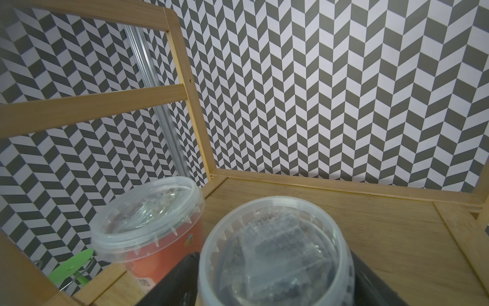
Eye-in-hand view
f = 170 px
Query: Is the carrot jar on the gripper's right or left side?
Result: Left.
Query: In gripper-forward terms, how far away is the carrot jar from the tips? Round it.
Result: Around 1 cm.
